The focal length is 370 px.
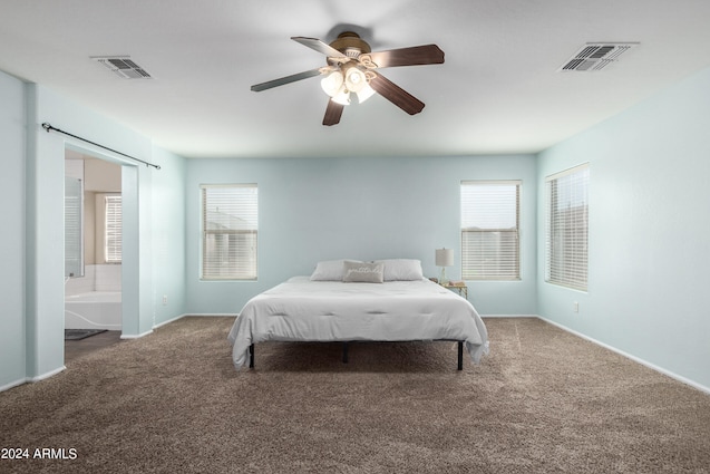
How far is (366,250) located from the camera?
5.71 metres

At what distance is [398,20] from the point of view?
2154mm

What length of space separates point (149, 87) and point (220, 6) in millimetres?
1494

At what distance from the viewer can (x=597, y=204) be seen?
4.13 metres

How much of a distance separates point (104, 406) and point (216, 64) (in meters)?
2.53

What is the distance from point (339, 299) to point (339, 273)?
1.70m

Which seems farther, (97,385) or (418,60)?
(97,385)

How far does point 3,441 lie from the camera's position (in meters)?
2.11

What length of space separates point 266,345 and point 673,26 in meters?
4.19

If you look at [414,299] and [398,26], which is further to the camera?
[414,299]

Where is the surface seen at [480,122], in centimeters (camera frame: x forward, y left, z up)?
(406, -137, 125)

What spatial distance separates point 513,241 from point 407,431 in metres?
4.18

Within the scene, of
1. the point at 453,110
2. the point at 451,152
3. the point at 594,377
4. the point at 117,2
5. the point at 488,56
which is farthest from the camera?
the point at 451,152

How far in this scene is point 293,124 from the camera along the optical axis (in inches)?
162

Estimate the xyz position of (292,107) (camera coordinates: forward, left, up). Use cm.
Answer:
(361, 60, 125)

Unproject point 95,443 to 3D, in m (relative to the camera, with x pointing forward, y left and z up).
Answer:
(2.09, 1.45, -1.15)

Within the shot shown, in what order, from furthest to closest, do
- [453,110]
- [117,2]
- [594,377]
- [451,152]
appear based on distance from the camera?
[451,152]
[453,110]
[594,377]
[117,2]

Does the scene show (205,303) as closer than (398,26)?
No

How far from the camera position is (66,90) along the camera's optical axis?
3.24 metres

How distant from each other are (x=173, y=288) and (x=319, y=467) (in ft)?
14.2

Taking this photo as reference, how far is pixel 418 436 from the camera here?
7.06ft

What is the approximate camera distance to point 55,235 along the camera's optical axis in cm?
329

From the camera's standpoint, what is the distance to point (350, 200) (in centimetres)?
572
